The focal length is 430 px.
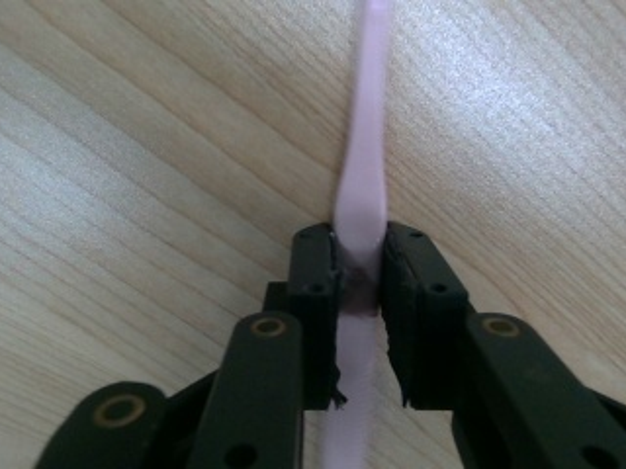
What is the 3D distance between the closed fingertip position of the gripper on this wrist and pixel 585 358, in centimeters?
7.0

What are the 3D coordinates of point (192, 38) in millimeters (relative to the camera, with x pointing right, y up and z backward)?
(-26, 43, -93)

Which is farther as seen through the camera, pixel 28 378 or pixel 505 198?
pixel 28 378

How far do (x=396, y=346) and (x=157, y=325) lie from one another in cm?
6.8

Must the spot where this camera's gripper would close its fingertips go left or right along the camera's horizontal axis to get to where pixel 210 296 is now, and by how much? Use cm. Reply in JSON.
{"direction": "left", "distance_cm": 3.8}

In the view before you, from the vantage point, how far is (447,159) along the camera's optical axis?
99mm

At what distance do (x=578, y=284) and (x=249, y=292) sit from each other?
86 mm

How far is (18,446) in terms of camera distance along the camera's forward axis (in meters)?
0.13

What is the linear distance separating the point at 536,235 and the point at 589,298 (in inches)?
0.95

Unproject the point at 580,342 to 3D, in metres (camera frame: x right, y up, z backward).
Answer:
(0.073, -0.030, -0.114)

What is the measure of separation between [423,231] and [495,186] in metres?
0.02

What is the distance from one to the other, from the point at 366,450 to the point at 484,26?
115mm

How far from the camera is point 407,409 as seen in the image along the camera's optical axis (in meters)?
0.12

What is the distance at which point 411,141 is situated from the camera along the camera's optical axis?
0.323 ft

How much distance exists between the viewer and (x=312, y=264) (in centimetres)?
7.9

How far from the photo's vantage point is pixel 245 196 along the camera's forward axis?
0.342ft

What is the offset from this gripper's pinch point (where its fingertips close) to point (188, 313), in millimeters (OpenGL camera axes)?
(-44, -13, -3)

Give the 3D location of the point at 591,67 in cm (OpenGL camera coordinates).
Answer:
(6.1, 3.7, -9.2)

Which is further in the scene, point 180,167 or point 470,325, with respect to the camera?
point 180,167

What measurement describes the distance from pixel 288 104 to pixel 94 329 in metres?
0.08

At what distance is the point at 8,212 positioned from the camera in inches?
4.25

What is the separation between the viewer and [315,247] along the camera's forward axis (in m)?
0.08

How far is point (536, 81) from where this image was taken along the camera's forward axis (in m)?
0.09

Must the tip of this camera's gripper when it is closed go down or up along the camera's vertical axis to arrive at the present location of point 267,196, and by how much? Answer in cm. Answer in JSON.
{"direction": "up", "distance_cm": 1.8}

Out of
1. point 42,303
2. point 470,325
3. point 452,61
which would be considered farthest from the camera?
point 42,303

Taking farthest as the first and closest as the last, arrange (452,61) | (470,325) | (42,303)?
(42,303) > (452,61) > (470,325)
